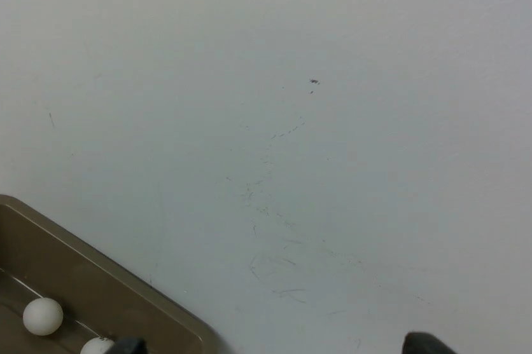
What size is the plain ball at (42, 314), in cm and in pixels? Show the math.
Actual size: about 3.8 cm
Endpoints: (42, 298), (42, 335)
Apparent size = 335 - 298 = 37 px
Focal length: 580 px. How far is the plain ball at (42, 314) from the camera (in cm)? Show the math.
Distance = focal length * actual size / apparent size = 580 * 3.8 / 37 = 59.6 cm
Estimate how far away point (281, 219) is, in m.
0.459
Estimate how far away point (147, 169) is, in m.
0.494
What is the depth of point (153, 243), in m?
0.555
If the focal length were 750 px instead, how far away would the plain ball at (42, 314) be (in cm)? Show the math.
Distance = focal length * actual size / apparent size = 750 * 3.8 / 37 = 77.0 cm
